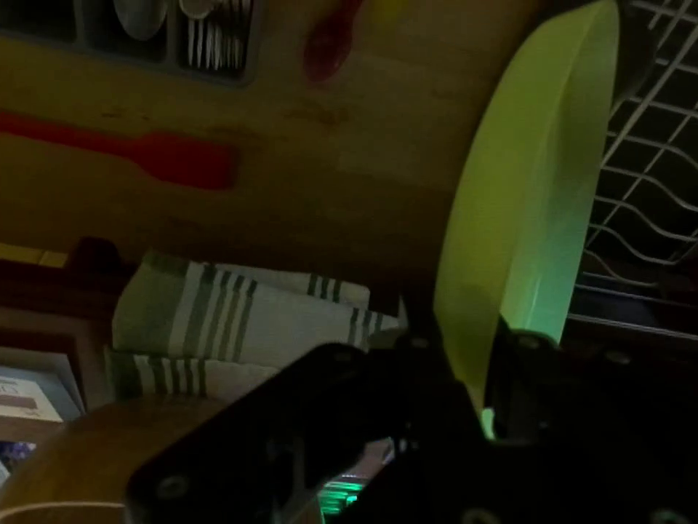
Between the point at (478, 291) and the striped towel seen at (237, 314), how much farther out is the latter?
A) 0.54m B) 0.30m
B
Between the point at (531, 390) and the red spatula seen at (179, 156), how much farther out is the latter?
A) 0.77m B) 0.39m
B
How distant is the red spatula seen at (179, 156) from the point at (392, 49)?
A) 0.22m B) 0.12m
A
